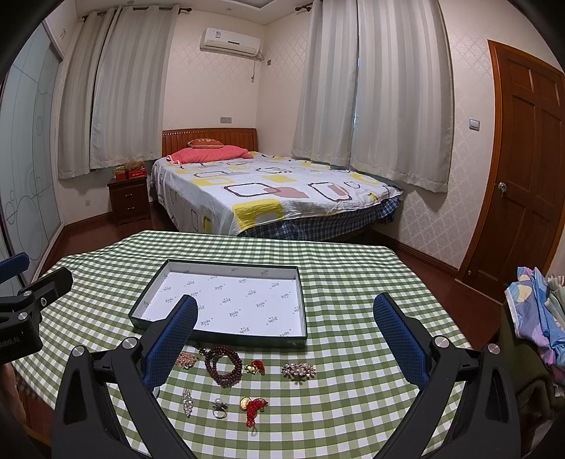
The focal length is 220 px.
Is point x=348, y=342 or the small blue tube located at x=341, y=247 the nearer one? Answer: No small blue tube in view.
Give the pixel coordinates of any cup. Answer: Not found.
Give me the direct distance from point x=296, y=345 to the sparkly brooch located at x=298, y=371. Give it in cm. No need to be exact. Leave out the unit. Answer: 5
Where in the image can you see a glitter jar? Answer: Not visible.
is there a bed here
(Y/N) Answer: Y.
